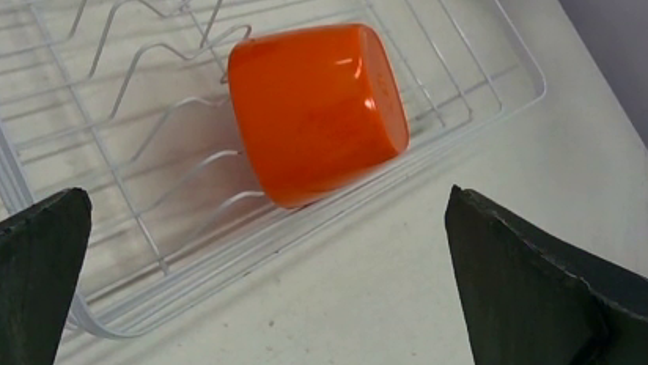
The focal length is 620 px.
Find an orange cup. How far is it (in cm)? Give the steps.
Pixel: (321, 118)
Opposite edges: (296, 30), (340, 186)
Apparent span = √((340 − 296)² + (186 − 30)²) = 162 px
True span ≈ 9.5 cm
Distance = focal length × true span ÷ apparent span = 620 × 9.5 ÷ 162 = 36.4 cm
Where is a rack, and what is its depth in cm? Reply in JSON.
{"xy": [87, 76], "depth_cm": 40.7}
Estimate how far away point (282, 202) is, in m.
0.35
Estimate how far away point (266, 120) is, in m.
0.35
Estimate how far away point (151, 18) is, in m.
0.46
